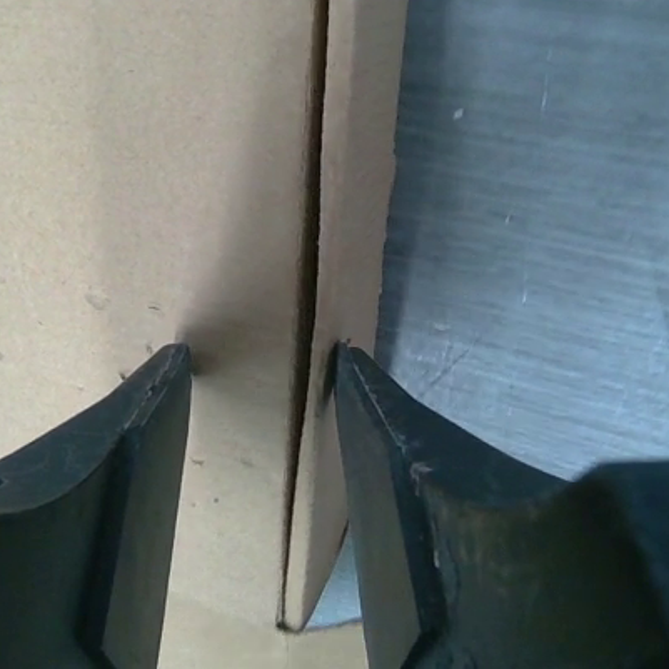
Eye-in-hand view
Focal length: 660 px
The fingertips would draw level with the brown box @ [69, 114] after a forward move of 4 cm.
The off-center distance of the brown box from the gripper centerline is 4 cm to the left.
